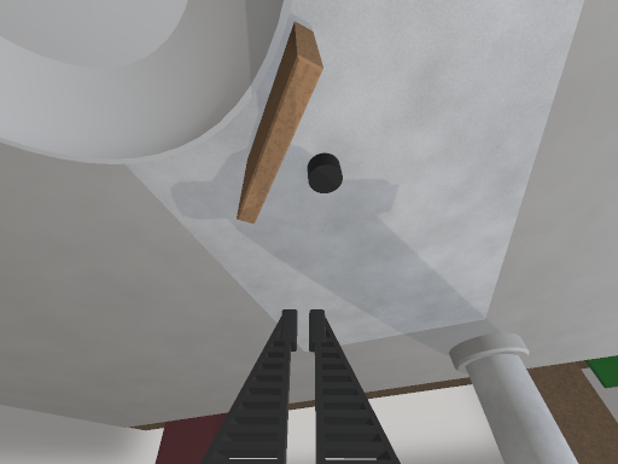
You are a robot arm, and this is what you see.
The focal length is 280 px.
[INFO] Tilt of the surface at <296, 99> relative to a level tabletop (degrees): 0
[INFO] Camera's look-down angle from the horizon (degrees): 44
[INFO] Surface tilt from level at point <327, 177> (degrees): 0
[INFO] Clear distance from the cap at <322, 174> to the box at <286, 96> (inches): 1
